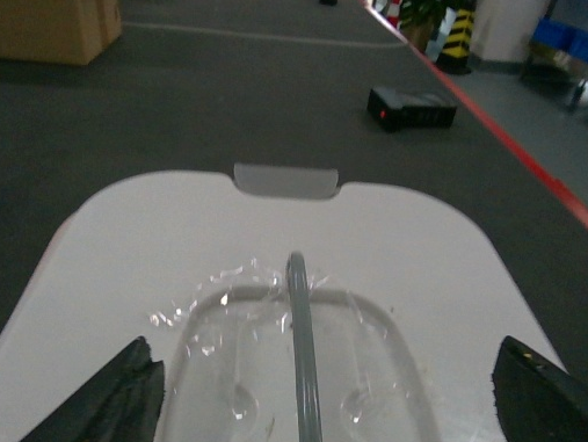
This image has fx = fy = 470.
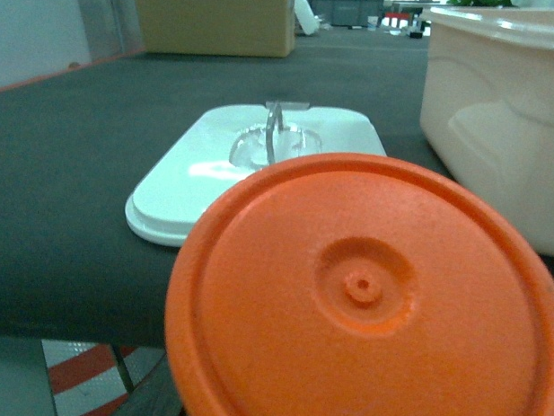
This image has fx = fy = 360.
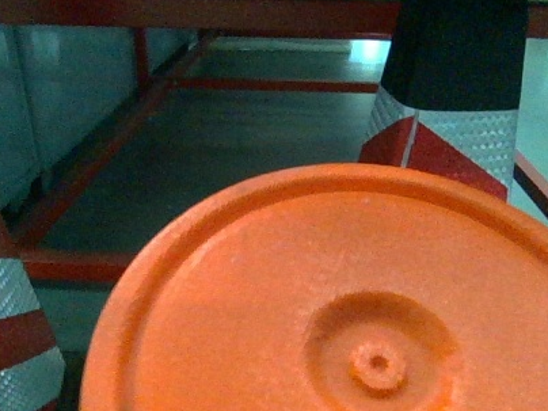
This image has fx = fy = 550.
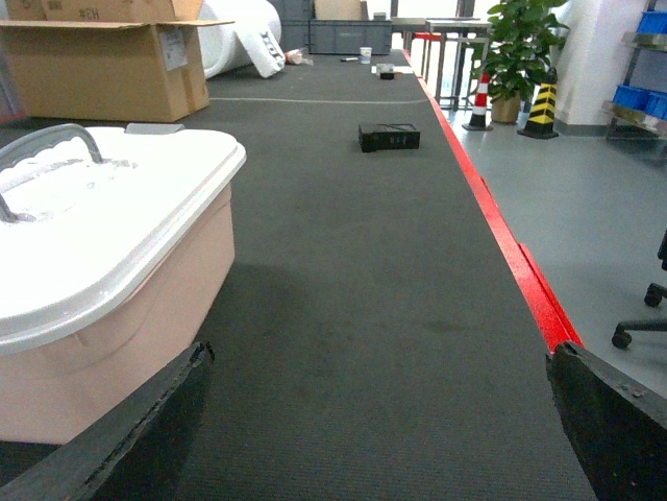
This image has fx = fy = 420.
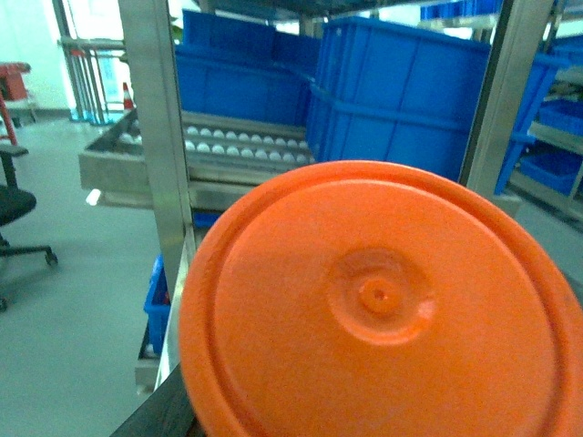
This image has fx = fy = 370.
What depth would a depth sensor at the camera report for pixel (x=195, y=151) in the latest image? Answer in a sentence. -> The estimated depth of pixel (x=195, y=151) in the latest image from the camera is 893 mm.
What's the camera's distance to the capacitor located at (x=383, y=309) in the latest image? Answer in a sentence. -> The camera is separated from the capacitor located at (x=383, y=309) in the latest image by 69 mm.
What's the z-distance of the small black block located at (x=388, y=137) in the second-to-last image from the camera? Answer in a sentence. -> Along the camera's viewing axis, the small black block located at (x=388, y=137) in the second-to-last image is 956 mm out.
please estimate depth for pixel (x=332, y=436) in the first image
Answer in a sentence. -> The camera's distance to pixel (x=332, y=436) in the first image comes out to 166 mm.
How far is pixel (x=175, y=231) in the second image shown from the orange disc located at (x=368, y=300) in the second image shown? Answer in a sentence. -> From pixel (x=175, y=231) in the second image shown to the orange disc located at (x=368, y=300) in the second image shown it is 229 mm.
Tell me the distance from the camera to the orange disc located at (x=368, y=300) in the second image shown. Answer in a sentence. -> Seen from the camera, the orange disc located at (x=368, y=300) in the second image shown lies at a depth of 72 mm.
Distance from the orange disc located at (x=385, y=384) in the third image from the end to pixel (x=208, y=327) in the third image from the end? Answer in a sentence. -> Pixel (x=208, y=327) in the third image from the end and the orange disc located at (x=385, y=384) in the third image from the end sit about 43 mm from each other.
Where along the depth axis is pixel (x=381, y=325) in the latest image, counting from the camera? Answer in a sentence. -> From where the picture was taken, pixel (x=381, y=325) in the latest image is about 69 mm away.
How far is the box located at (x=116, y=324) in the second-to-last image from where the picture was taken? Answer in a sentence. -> The depth of the box located at (x=116, y=324) in the second-to-last image is 257 mm.
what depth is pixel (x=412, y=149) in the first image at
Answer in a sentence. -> The camera sees pixel (x=412, y=149) in the first image at a depth of 786 mm.
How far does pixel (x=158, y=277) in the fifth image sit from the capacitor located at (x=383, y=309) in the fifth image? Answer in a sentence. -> Taking depth into account, the capacitor located at (x=383, y=309) in the fifth image and pixel (x=158, y=277) in the fifth image are 1051 mm apart.
